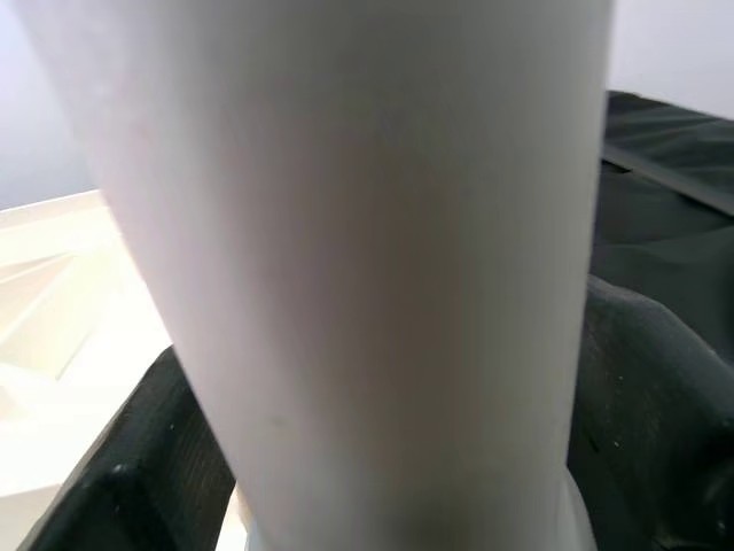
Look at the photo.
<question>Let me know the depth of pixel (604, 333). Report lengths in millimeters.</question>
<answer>69 millimeters</answer>
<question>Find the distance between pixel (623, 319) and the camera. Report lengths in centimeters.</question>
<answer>6.8 centimeters</answer>
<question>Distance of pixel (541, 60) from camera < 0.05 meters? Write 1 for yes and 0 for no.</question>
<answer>0</answer>
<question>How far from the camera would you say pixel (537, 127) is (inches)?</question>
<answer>2.5 inches</answer>
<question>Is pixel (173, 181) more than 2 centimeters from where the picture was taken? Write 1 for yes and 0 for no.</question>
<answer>1</answer>
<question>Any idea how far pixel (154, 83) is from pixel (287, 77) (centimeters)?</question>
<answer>1.6 centimeters</answer>
